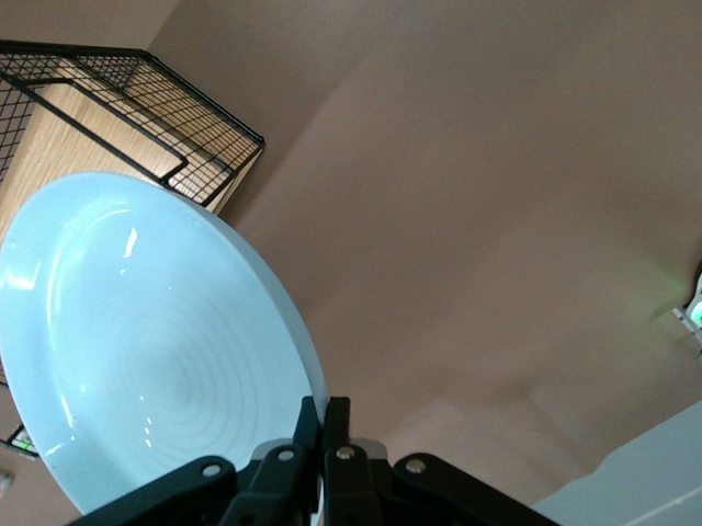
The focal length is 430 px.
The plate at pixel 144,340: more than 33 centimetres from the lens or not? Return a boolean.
false
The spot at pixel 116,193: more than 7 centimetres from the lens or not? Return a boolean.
true
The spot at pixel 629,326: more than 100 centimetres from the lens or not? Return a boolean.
false
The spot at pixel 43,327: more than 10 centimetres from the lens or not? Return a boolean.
true
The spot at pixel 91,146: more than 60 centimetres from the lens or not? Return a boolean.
false
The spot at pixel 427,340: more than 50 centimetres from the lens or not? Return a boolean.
true
